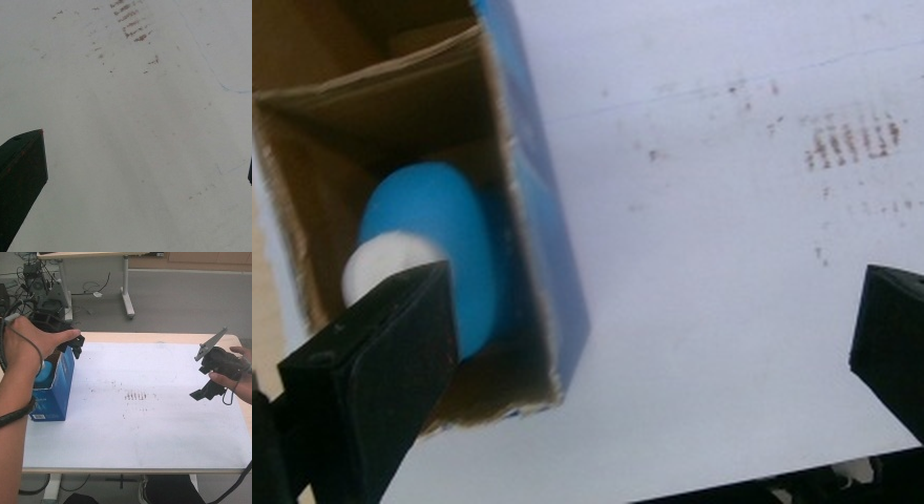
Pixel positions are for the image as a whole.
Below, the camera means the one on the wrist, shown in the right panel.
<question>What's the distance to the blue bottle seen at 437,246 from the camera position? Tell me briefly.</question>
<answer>The blue bottle seen at 437,246 lies at roughly 16.7cm from the camera.</answer>
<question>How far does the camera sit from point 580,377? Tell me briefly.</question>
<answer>The estimated depth of point 580,377 from the camera is 34.4cm.</answer>
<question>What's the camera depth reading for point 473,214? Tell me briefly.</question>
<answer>Point 473,214 has a depth from the camera of 18.7cm.</answer>
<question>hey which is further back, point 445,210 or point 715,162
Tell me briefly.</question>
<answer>Between point 445,210 and point 715,162, the object deeper in the scene is point 715,162.</answer>
